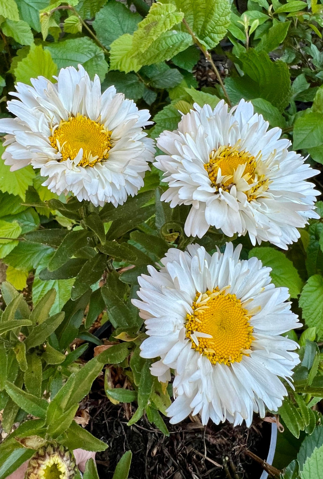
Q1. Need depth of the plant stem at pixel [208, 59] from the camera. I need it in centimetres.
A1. That's 26.5 cm.

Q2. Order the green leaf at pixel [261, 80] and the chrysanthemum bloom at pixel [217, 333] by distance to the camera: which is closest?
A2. It looks like the chrysanthemum bloom is nearer.

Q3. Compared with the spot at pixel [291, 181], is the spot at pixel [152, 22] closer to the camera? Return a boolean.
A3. False

